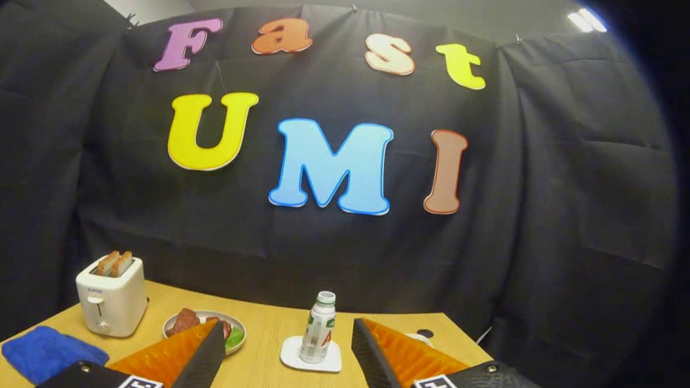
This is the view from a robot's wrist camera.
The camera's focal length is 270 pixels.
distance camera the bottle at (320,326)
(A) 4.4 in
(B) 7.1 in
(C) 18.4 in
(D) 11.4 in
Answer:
C
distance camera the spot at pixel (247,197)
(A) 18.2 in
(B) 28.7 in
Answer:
B
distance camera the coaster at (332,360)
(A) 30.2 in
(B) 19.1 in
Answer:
B
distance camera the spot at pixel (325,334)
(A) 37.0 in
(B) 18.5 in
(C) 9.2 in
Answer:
B
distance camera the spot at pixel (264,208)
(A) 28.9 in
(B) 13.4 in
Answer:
A
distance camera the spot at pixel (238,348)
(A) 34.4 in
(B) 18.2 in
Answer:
B
